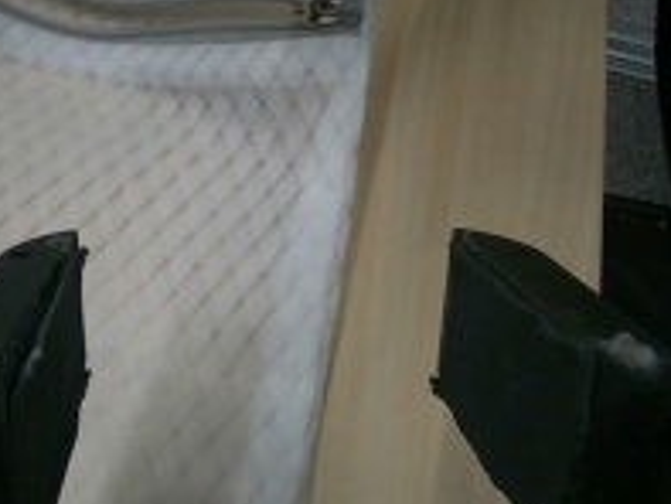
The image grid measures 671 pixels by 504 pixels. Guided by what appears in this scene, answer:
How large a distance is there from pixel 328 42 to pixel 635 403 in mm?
132

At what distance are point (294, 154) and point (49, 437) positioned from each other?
10.6 centimetres

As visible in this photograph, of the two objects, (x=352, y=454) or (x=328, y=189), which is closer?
(x=352, y=454)

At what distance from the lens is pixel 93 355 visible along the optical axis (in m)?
0.135

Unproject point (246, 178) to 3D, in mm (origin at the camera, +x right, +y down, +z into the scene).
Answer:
(-20, -16, 164)

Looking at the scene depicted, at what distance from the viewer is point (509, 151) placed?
183mm

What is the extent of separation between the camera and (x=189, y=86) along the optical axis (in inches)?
6.80

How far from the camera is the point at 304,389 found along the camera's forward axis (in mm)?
142

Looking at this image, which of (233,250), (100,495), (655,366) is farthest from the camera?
(233,250)

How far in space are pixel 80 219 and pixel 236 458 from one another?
0.059 m

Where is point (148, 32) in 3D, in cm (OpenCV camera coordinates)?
(-4.6, -5.5, 17.7)

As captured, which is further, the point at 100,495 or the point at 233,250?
the point at 233,250

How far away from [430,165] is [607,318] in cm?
10.0

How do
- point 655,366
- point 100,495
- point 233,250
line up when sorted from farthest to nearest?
point 233,250 > point 100,495 > point 655,366

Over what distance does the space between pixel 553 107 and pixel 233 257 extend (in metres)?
0.092

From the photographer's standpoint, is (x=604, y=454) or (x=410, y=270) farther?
(x=410, y=270)

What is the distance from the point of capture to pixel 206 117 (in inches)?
6.69

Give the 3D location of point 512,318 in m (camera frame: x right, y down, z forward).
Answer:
(0.019, 0.007, 0.086)

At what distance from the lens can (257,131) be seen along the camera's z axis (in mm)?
171

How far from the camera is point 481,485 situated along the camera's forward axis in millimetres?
140

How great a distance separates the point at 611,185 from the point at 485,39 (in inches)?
34.63

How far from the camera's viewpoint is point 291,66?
182 mm

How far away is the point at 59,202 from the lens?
0.150 meters
